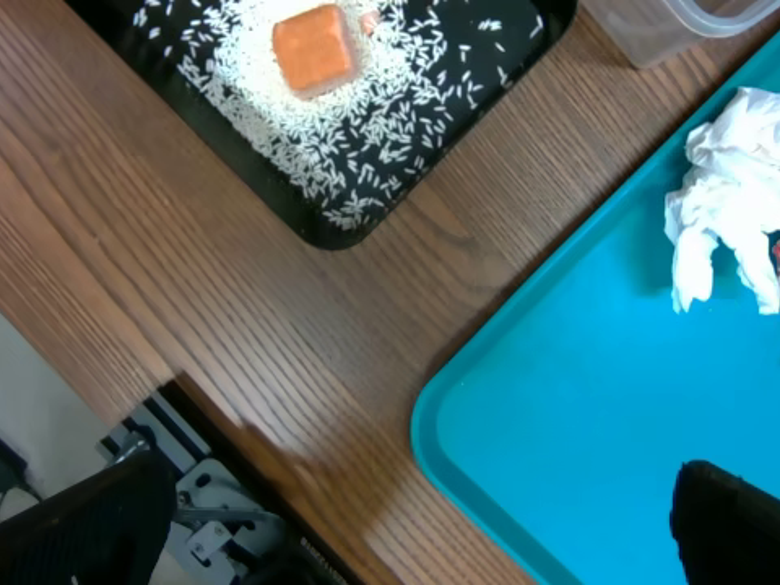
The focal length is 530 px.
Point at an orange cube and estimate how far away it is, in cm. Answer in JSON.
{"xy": [312, 41], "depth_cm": 27.3}
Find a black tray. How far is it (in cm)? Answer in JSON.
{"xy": [262, 171], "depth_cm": 31.1}
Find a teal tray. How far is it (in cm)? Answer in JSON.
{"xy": [602, 389], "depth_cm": 31.4}
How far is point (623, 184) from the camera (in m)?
0.286
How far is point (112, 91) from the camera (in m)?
0.314
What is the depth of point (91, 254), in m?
0.331
